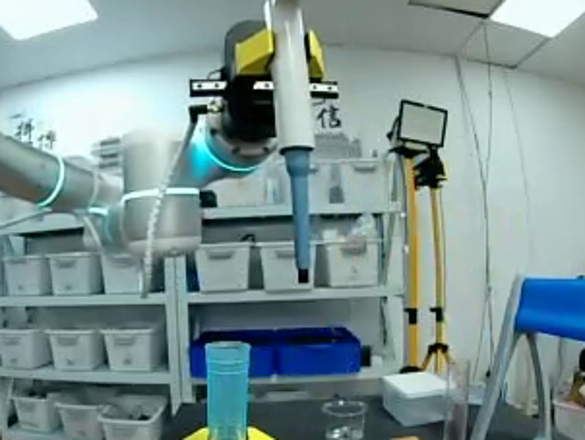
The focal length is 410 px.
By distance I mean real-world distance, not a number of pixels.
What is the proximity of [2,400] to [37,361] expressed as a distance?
422 mm

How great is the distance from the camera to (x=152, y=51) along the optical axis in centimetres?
263.6

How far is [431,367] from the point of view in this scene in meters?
2.329

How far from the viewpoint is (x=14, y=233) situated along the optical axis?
196.9 cm

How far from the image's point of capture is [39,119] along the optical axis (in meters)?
2.572

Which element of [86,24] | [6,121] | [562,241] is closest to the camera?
[86,24]

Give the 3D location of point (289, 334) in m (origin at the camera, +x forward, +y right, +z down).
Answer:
(2.368, -0.010, 0.674)

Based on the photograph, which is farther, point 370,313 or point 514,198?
point 514,198

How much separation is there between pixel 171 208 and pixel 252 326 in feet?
6.937

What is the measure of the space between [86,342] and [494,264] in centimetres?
268.1

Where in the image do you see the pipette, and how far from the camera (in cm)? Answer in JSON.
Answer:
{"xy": [291, 103], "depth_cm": 26.3}

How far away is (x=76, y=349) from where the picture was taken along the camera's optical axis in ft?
6.163

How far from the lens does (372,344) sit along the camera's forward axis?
8.176 feet

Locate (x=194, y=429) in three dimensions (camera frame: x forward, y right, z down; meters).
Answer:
(0.664, -0.173, 0.382)

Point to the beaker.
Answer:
(343, 431)

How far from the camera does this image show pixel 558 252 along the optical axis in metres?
2.733

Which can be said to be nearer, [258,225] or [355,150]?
[258,225]

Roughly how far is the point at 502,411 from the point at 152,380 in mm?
1726

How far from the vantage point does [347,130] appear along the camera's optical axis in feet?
8.871
